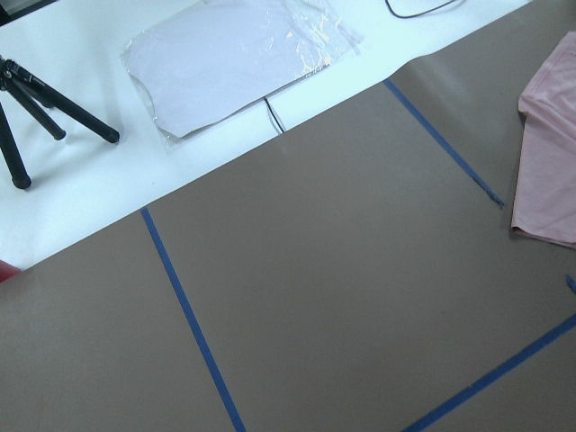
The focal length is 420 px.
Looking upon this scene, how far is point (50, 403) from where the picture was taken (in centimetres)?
48.7

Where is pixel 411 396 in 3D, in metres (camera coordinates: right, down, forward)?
(0.132, 0.191, 0.450)

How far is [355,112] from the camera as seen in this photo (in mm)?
620

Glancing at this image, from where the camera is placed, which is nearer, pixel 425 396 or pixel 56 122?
pixel 425 396

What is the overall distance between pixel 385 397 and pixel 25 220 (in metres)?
0.649

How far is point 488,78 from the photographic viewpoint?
61.9 cm

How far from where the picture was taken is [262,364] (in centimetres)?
48.1

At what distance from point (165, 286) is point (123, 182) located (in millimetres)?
282

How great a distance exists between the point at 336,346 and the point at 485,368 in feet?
0.532

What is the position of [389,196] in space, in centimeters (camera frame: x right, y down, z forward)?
(13.3, -2.9, 55.5)

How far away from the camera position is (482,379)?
1.471ft

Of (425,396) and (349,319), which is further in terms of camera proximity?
(349,319)

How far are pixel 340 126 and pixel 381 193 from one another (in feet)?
0.409

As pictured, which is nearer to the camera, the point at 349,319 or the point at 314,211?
the point at 349,319

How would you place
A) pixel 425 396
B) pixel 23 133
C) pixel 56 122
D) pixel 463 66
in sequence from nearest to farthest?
pixel 425 396 → pixel 463 66 → pixel 56 122 → pixel 23 133

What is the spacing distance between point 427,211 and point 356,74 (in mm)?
362

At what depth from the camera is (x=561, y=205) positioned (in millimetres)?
522

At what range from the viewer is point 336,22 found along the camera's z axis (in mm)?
848

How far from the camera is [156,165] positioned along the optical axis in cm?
74.2

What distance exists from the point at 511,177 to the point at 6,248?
0.787 meters

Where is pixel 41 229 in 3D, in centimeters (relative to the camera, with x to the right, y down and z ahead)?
(-41.8, 1.9, 70.9)

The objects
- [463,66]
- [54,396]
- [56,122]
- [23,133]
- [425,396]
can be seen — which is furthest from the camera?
[23,133]

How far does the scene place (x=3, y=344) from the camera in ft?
1.722
